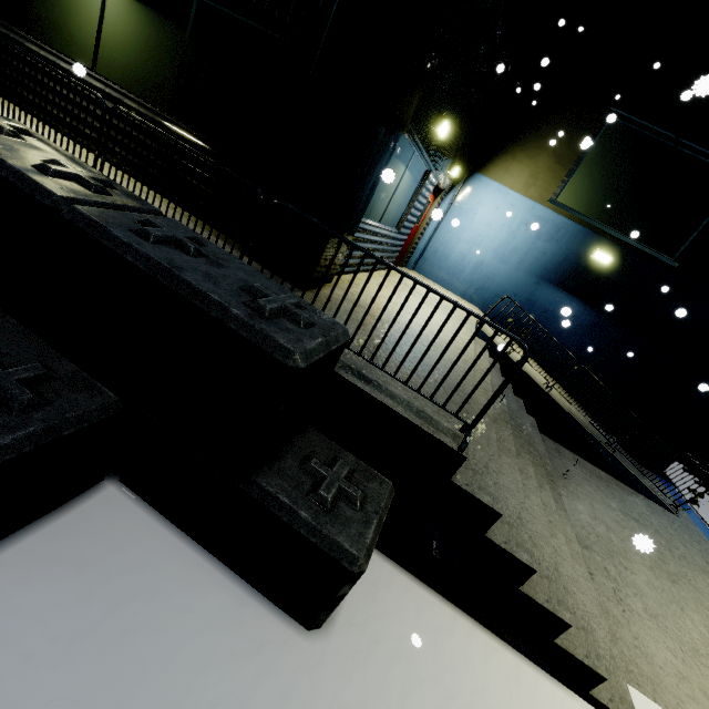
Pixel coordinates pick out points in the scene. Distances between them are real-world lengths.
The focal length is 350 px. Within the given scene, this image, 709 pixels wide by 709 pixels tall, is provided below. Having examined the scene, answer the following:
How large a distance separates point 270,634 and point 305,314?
2.22 m

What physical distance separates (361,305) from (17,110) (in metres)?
6.21

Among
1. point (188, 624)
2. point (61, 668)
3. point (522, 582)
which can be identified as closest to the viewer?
point (61, 668)

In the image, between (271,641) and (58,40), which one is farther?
(58,40)

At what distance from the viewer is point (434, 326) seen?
6.47m

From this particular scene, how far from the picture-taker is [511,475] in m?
4.15

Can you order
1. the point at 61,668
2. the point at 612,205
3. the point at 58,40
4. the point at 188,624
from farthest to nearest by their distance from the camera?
the point at 612,205 > the point at 58,40 > the point at 188,624 > the point at 61,668

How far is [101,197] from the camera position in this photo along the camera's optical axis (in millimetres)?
2736

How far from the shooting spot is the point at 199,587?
2469 millimetres

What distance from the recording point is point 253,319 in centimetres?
218

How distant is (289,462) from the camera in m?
2.73

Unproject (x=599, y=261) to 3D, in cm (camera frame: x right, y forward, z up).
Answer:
(734, 1061, 277)

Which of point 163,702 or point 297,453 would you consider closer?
point 163,702

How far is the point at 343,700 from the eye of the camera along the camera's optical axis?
231 centimetres

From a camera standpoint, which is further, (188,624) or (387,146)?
(387,146)

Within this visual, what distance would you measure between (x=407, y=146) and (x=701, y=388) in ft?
25.3

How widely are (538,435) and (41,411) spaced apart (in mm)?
8526

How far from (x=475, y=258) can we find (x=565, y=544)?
9244 millimetres

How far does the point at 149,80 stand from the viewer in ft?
16.4

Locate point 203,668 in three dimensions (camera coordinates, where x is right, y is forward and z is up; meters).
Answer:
(-0.91, 2.13, -1.89)

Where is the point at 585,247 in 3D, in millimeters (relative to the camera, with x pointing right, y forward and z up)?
(6933, 10641, 3209)

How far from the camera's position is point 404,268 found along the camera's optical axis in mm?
11680

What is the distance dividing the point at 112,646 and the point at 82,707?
26 cm
